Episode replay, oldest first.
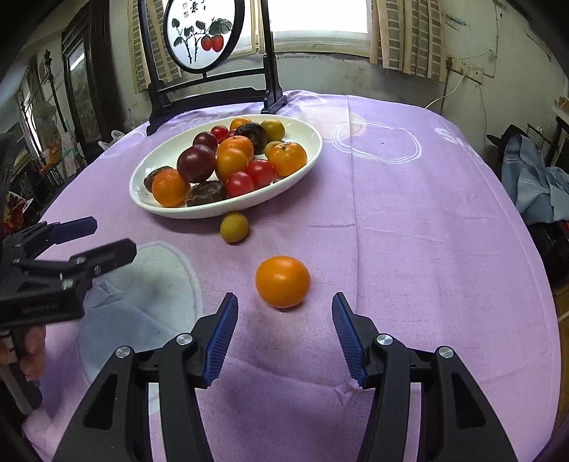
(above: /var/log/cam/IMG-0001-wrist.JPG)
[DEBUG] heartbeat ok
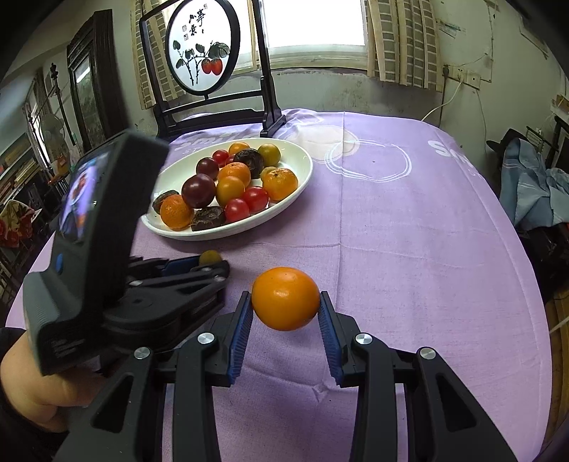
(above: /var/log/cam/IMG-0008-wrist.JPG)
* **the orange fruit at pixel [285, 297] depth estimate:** 105mm
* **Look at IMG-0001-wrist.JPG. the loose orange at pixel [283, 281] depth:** 133mm
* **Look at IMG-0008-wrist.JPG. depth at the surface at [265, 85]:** 386mm
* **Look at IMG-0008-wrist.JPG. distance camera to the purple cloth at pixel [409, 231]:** 214mm
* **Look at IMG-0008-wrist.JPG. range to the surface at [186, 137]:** 553mm
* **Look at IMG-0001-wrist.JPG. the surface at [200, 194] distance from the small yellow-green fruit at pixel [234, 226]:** 49mm
